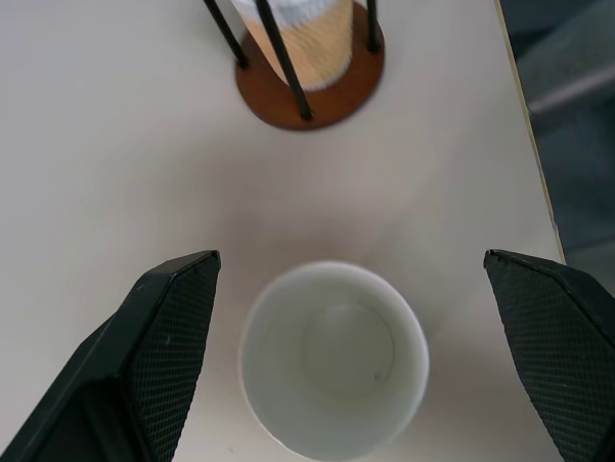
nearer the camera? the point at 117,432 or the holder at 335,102 the point at 117,432
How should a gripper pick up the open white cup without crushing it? Close gently on opposite sides of it, using only enough force to keep it from slipping.
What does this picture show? A view down between two black gripper fingers at an open white cup on a pale tabletop, with a round brown base with dark rods around a tan and white object farther back.
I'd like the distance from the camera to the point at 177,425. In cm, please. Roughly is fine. approx. 7cm
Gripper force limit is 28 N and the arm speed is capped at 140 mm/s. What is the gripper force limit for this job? 28 N
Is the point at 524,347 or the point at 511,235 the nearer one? the point at 524,347
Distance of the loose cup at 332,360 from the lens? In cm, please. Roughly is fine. approx. 23cm
